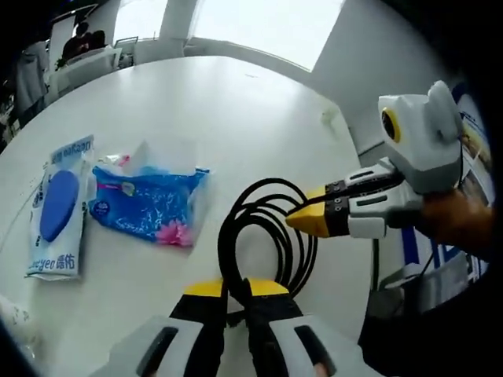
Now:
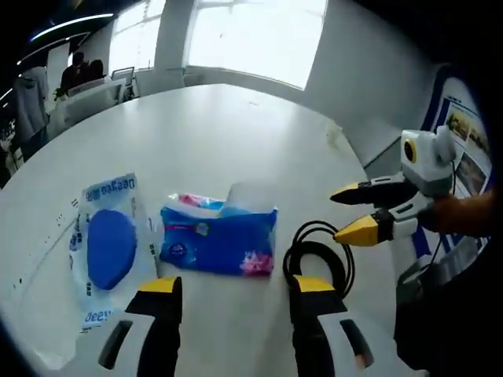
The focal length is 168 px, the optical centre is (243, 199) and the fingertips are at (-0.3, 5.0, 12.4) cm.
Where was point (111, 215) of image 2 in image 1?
[65, 176]
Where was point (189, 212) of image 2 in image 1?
[111, 170]
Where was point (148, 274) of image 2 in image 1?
[76, 229]
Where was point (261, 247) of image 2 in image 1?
[179, 212]
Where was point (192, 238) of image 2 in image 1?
[118, 197]
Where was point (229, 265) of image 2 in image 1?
[146, 229]
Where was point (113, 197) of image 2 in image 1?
[71, 159]
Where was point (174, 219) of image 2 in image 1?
[105, 178]
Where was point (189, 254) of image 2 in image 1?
[111, 213]
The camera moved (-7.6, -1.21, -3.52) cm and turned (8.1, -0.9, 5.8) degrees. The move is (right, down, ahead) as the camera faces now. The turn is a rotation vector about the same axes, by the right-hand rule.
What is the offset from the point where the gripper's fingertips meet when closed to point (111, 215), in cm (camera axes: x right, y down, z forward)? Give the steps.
Same point in image 1: (65, 176)
Lens distortion: too large to triangulate
Estimated depth ≈ 17.2 cm
Right of the camera ≈ -17.8 cm
Down from the camera ≈ 2.1 cm
Offset = (right, down, depth) − fingertips = (-17.8, 2.1, 17.2) − (-0.3, 5.0, 12.4) = (-17.5, -2.9, 4.8) cm
Is that point where the fingertips would close? no
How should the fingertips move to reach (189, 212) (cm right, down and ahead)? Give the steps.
Same point in image 1: (111, 170)
Lens distortion: too large to triangulate
Estimated depth ≈ 18.9 cm
Right of the camera ≈ -6.4 cm
Down from the camera ≈ 1.6 cm
Offset = (right, down, depth) − fingertips = (-6.4, 1.6, 18.9) − (-0.3, 5.0, 12.4) = (-6.1, -3.4, 6.5) cm
Is that point where the fingertips would close? no
